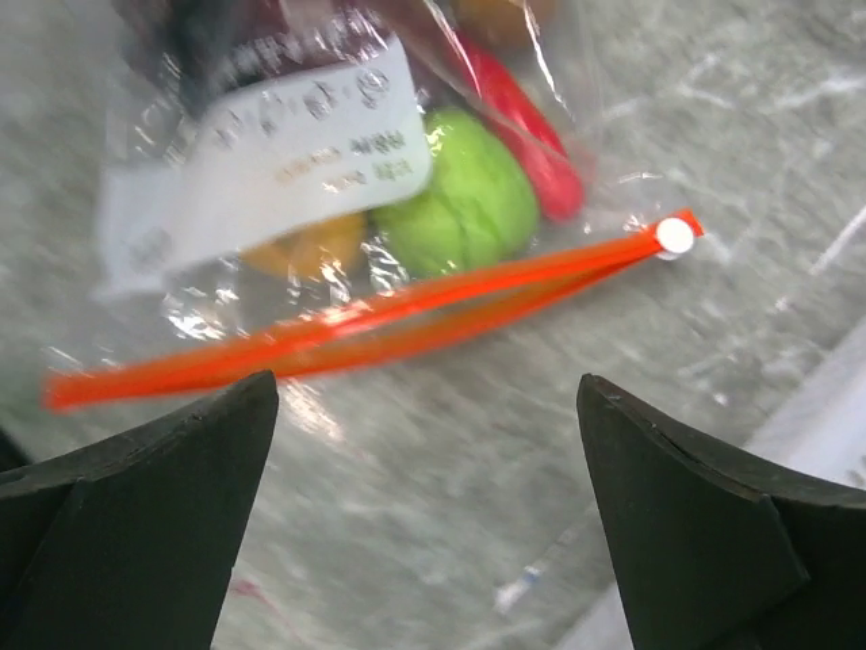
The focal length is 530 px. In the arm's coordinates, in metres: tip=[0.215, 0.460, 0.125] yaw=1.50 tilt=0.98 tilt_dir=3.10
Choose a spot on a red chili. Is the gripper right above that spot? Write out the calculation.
Red chili: at (533, 142)
Going straight down, the gripper lands at: (445, 384)
Offset right in the image ≈ 0.041 m
Offset up in the image ≈ 0.106 m
Image right, in the arm's axes = (cos(yaw), sin(yaw)) = (cos(1.50), sin(1.50)) = (0.071, 0.997)
Image up, in the arm's axes = (-sin(yaw), cos(yaw)) = (-0.997, 0.071)
Move = offset right × image right + offset up × image up = 0.041 × (0.071, 0.997) + 0.106 × (-0.997, 0.071) = (-0.103, 0.048) m
Target = tip + move = (0.215, 0.460) + (-0.103, 0.048) = (0.112, 0.508) m
Length of the move = √((-0.103)² + 0.048²) = 0.114 m
Lined up (within 0.02 m)? 0.114 ≥ 0.02, so no
